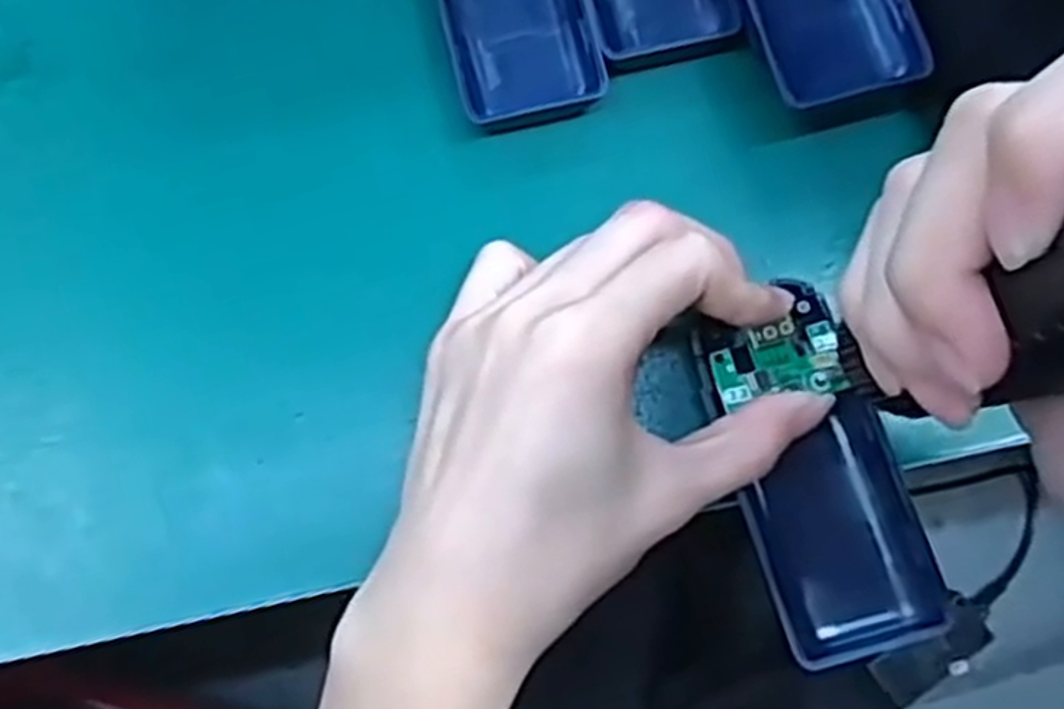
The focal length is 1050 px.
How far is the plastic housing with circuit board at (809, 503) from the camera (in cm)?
29.9
